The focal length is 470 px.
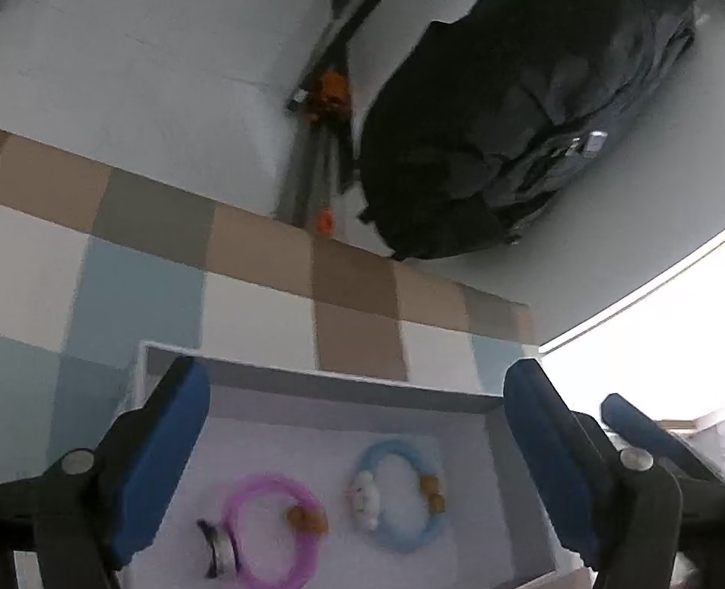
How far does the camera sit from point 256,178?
35.73 inches

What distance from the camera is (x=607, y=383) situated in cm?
68.2

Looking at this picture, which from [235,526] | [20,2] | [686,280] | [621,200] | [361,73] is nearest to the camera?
[235,526]

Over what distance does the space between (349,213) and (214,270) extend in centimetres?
70.5

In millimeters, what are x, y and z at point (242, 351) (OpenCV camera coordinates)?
(-59, 29, 226)

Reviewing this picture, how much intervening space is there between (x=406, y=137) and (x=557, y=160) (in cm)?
18.3

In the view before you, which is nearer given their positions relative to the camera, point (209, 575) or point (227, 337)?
point (209, 575)

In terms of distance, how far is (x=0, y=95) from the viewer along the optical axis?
0.604 metres

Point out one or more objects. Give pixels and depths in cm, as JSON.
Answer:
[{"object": "grey tray", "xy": [279, 384], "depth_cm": 17.0}]

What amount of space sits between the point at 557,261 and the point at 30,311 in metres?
0.503

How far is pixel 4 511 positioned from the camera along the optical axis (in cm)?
5.7

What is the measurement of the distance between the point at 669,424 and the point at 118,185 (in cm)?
162.7

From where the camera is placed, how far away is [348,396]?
0.621 feet

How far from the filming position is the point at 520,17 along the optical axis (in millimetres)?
413

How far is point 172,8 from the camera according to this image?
3.327ft

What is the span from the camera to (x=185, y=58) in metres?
0.957

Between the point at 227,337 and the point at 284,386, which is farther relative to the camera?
the point at 227,337

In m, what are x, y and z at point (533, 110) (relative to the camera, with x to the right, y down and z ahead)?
(0.166, -0.173, 0.403)
